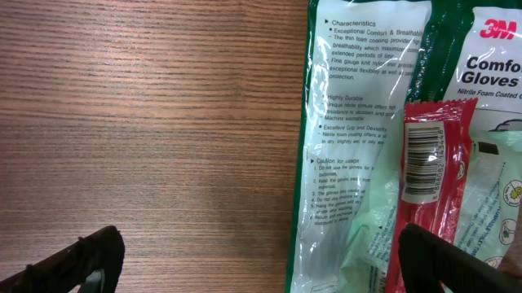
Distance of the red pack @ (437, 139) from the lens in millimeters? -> Around 99 mm.
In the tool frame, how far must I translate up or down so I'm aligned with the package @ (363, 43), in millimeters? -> Up by 62 mm.
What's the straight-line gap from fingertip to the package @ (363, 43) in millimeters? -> Around 100 mm.
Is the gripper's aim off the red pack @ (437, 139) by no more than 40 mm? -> No.
